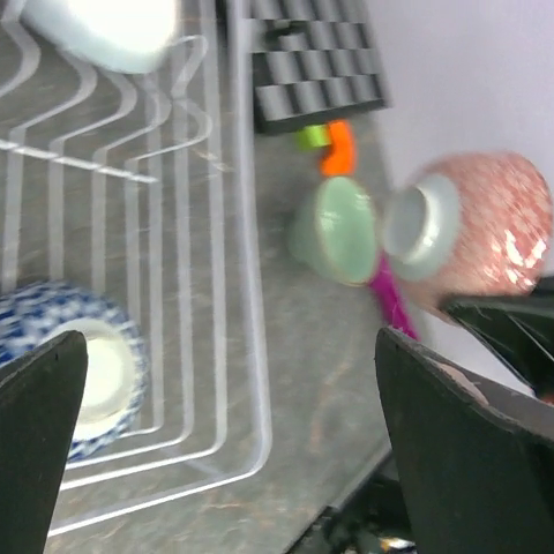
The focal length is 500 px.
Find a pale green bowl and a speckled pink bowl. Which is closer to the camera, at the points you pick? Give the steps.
Pale green bowl: at (323, 248), depth ≈ 48.6 cm
Speckled pink bowl: at (466, 231), depth ≈ 28.3 cm
Comparison: 28.3 < 48.6
Closer to the camera: speckled pink bowl
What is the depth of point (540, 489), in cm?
6.8
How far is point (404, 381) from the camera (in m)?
0.122
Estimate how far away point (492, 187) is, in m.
0.281
